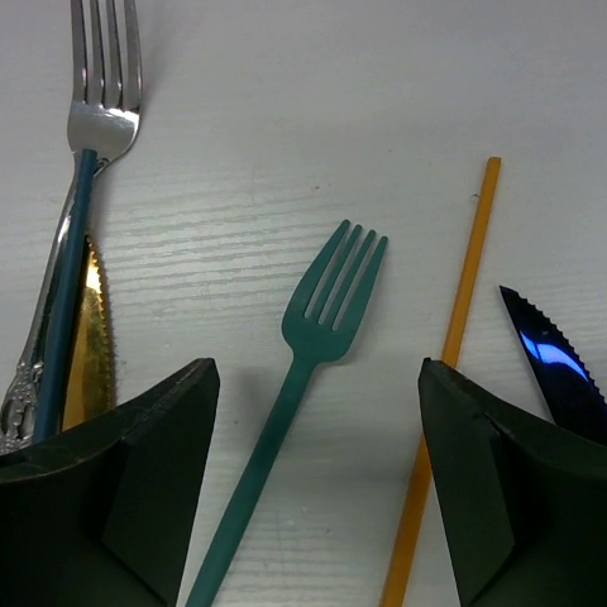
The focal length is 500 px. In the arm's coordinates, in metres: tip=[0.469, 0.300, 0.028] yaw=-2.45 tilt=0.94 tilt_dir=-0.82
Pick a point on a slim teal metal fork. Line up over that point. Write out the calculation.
Slim teal metal fork: at (326, 305)
Going straight down, the gripper lands at: (319, 369)
Gap right in the image ≈ 0.002 m
Gap up in the image ≈ 0.020 m
Image right, in the arm's axes = (cos(yaw), sin(yaw)) = (cos(-2.45), sin(-2.45)) = (-0.770, -0.638)
Image up, in the arm's axes = (-sin(yaw), cos(yaw)) = (0.638, -0.770)
Move = gap right × image right + gap up × image up = 0.002 × (-0.770, -0.638) + 0.020 × (0.638, -0.770) = (0.011, -0.017) m
Target = tip + move = (0.469, 0.300) + (0.011, -0.017) = (0.480, 0.283) m
Length of the move = √(0.011² + (-0.017)²) = 0.02025 m
Lined up to begin with (within 0.02 m)? 0.02025 ≥ 0.02, so no
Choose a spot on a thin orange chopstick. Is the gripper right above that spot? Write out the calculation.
Thin orange chopstick: at (459, 329)
Going straight down, the gripper lands at: (319, 369)
Gap right in the image ≈ 0.045 m
Gap up in the image ≈ 0.012 m
Image right, in the arm's axes = (cos(yaw), sin(yaw)) = (cos(-2.45), sin(-2.45)) = (-0.770, -0.638)
Image up, in the arm's axes = (-sin(yaw), cos(yaw)) = (0.638, -0.770)
Move = gap right × image right + gap up × image up = 0.045 × (-0.770, -0.638) + 0.012 × (0.638, -0.770) = (-0.027, -0.038) m
Target = tip + move = (0.469, 0.300) + (-0.027, -0.038) = (0.442, 0.262) m
Length of the move = √((-0.027)² + (-0.038)²) = 0.047 m
Lined up (within 0.02 m)? 0.047 ≥ 0.02, so no
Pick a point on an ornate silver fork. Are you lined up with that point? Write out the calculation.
Ornate silver fork: at (106, 114)
Going straight down, the gripper lands at: (319, 369)
Gap right in the image ≈ -0.077 m
Gap up in the image ≈ 0.090 m
Image right, in the arm's axes = (cos(yaw), sin(yaw)) = (cos(-2.45), sin(-2.45)) = (-0.770, -0.638)
Image up, in the arm's axes = (-sin(yaw), cos(yaw)) = (0.638, -0.770)
Move = gap right × image right + gap up × image up = -0.077 × (-0.770, -0.638) + 0.090 × (0.638, -0.770) = (0.117, -0.020) m
Target = tip + move = (0.469, 0.300) + (0.117, -0.020) = (0.586, 0.280) m
Length of the move = √(0.117² + (-0.020)²) = 0.119 m
Lined up (within 0.02 m)? 0.119 ≥ 0.02, so no
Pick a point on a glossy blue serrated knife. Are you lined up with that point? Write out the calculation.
Glossy blue serrated knife: at (560, 367)
Going straight down, the gripper lands at: (319, 369)
Gap right in the image ≈ 0.077 m
Gap up in the image ≈ 0.000 m
Image right, in the arm's axes = (cos(yaw), sin(yaw)) = (cos(-2.45), sin(-2.45)) = (-0.770, -0.638)
Image up, in the arm's axes = (-sin(yaw), cos(yaw)) = (0.638, -0.770)
Move = gap right × image right + gap up × image up = 0.077 × (-0.770, -0.638) + 0.000 × (0.638, -0.770) = (-0.059, -0.049) m
Target = tip + move = (0.469, 0.300) + (-0.059, -0.049) = (0.410, 0.251) m
Length of the move = √((-0.059)² + (-0.049)²) = 0.077 m
Lined up (within 0.02 m)? 0.077 ≥ 0.02, so no
